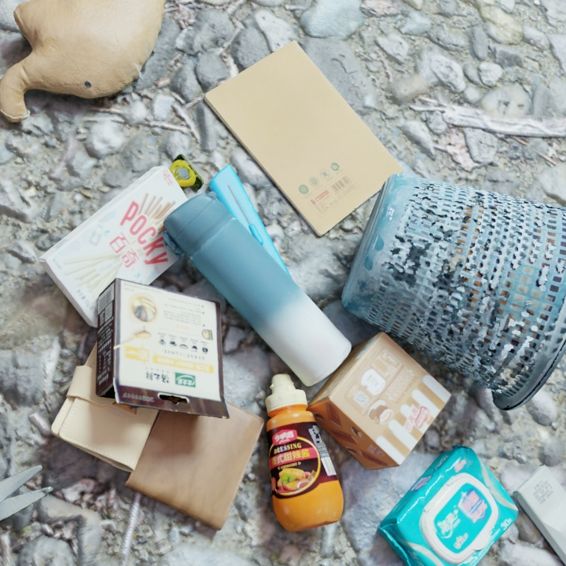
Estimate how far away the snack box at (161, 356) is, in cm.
66.6
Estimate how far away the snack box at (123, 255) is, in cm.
71.2
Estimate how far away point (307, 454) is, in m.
0.666
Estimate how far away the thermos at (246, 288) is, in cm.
71.5
